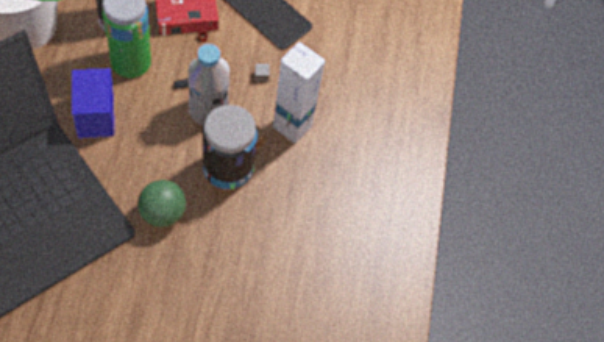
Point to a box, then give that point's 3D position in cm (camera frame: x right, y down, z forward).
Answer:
[186,10], at (-18.3, -25.5, 149.8)

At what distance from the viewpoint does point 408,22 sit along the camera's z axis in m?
1.565

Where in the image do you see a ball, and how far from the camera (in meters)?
[161,203], 1.303 meters

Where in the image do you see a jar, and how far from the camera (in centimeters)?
(127, 32), 135.3 centimeters

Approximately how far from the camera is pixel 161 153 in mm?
1409

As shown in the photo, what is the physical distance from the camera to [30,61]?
1282 mm

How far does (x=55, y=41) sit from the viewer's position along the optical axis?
148.4 cm

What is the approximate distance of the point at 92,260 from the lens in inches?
51.70

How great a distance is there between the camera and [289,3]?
1.550 metres

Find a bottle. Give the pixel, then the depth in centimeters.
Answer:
[208,83], 134.0 centimeters

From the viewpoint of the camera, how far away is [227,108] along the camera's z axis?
1310 millimetres
